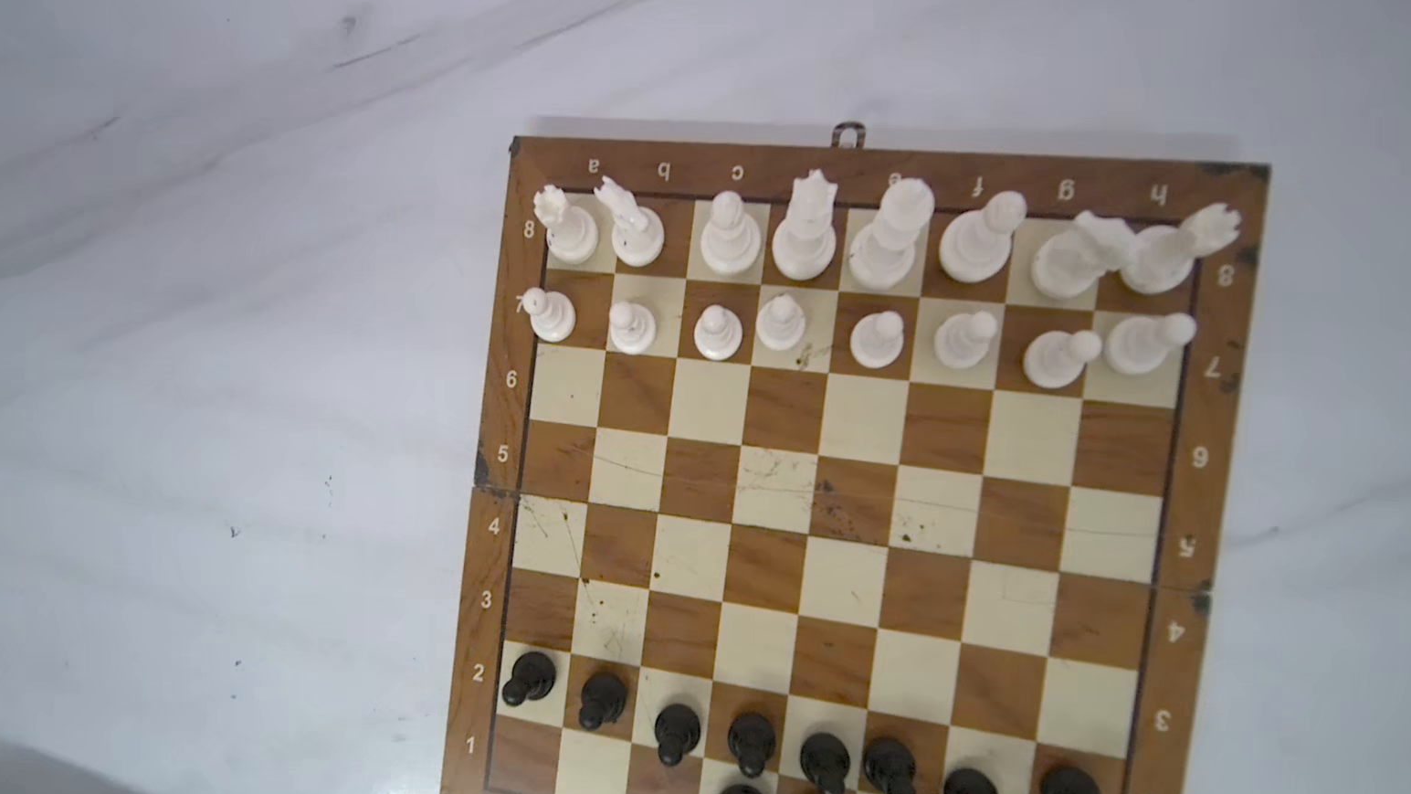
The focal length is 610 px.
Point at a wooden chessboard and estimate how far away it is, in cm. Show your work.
Position in the image: (844, 580)
Endpoints: (471, 493), (1211, 583)
Size in pixels = sqrt((1211 - 471)^2 + (583 - 493)^2) = 745 px
True size ≈ 23.8 cm
Depth = focal length * true size / size in pixels = 610 * 23.8 / 745 = 19.5 cm
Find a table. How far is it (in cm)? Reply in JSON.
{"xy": [122, 397], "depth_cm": 27.2}
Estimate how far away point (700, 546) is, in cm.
21.1
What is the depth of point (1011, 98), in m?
0.20
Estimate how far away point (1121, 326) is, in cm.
18.2
